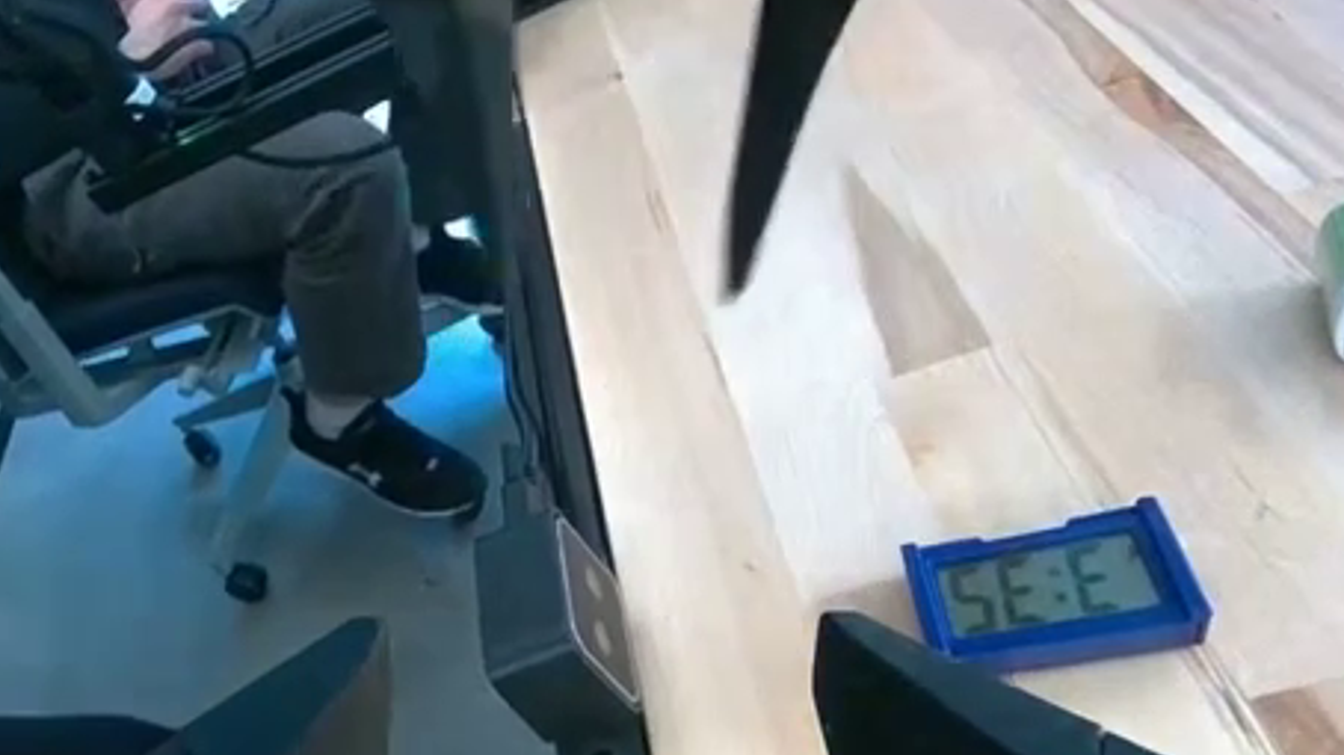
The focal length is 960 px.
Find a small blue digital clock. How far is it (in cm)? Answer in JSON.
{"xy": [1067, 593], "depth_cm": 23.5}
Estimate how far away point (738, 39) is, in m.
0.457
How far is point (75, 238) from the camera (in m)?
1.133
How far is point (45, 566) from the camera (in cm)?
183.1
